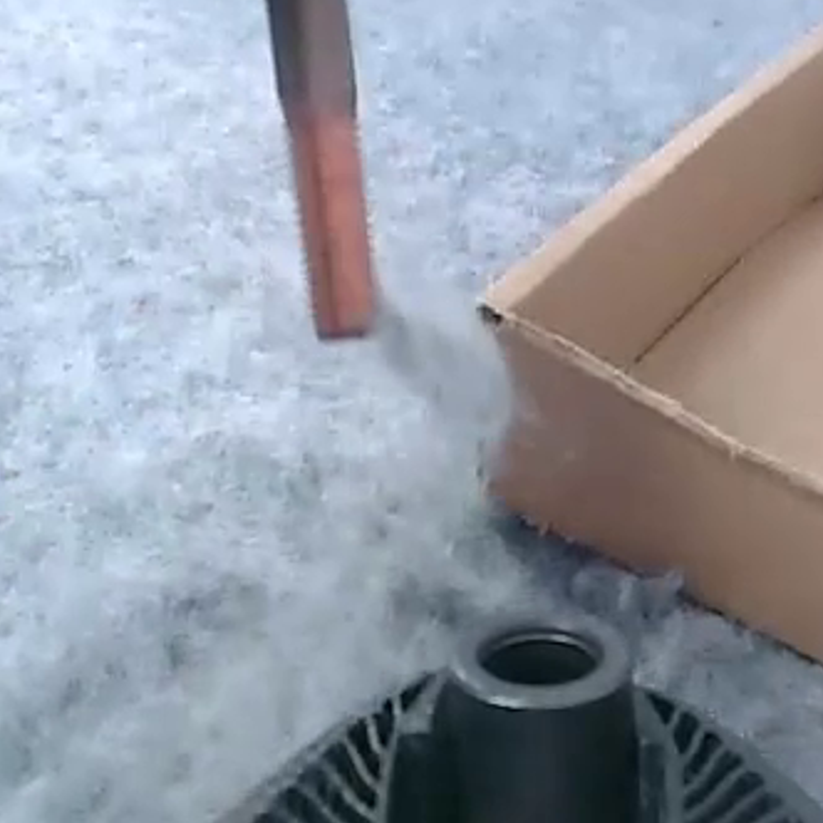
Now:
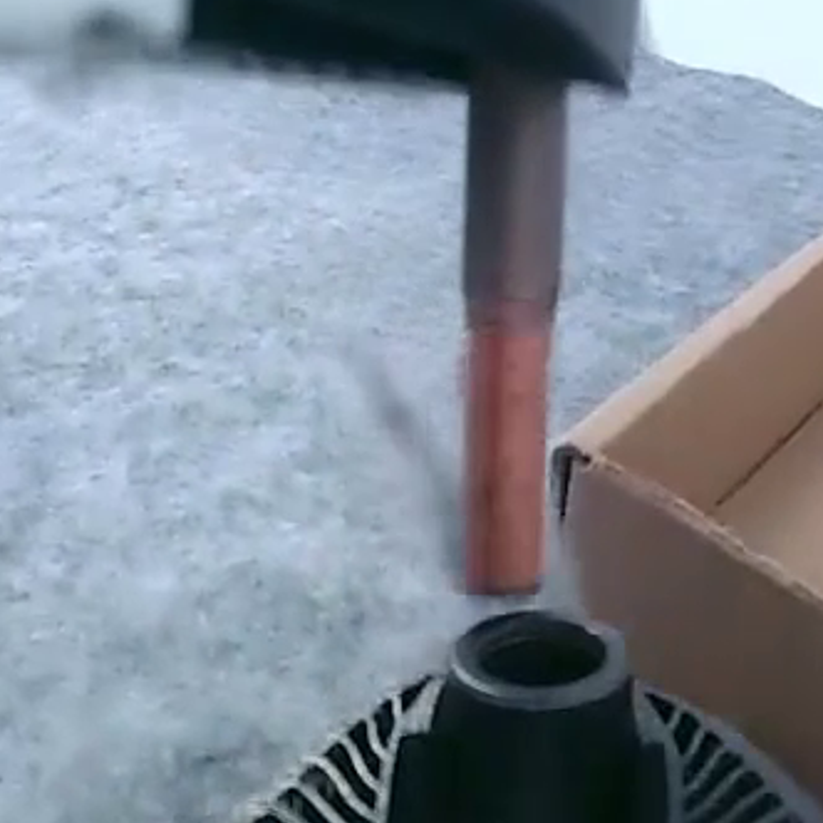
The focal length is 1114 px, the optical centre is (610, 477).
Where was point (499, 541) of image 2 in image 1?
moved
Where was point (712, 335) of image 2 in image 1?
[617, 203]
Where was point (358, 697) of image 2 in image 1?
[318, 545]
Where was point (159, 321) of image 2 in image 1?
[111, 219]
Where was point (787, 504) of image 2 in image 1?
[702, 356]
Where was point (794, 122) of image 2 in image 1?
out of view
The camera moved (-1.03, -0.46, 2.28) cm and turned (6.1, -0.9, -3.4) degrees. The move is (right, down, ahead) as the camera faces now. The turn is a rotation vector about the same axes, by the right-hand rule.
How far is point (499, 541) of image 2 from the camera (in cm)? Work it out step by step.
Match in image 1: it moved, so can't triangulate
Depth by eye ≈ 10.7 cm
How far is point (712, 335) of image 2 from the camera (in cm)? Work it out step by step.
Match in image 1: (617, 203)
Lens distortion: small
With the camera's turn undone = (617, 203) rotated by (-6.1, 0.9, 3.4) degrees = (647, 327)
Shift in x = 647 - 712 = -65 px
Pixels from centre = 647 - 610 = 37 px
Depth = (focal length × move right - pixels from centre × move ahead) / shift = (1114 × (-1.03) - 37 × 2.28) / (-65) = (-1147.42 - 84.36) / (-65) = -1231.78 / (-65) = 19.0 cm
